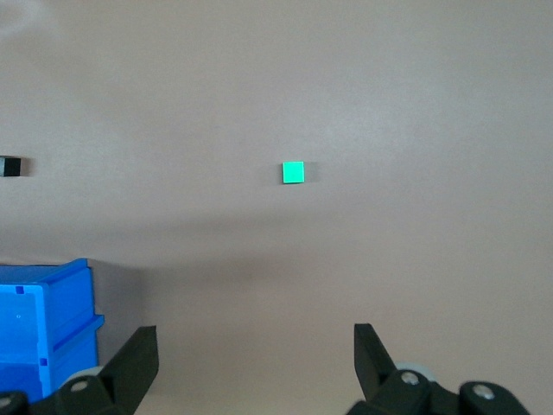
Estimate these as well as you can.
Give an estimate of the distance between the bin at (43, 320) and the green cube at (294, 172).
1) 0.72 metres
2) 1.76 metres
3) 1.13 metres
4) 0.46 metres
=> 4
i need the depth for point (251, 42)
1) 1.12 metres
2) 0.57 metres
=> 2
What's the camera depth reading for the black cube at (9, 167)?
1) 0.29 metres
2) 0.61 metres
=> 2
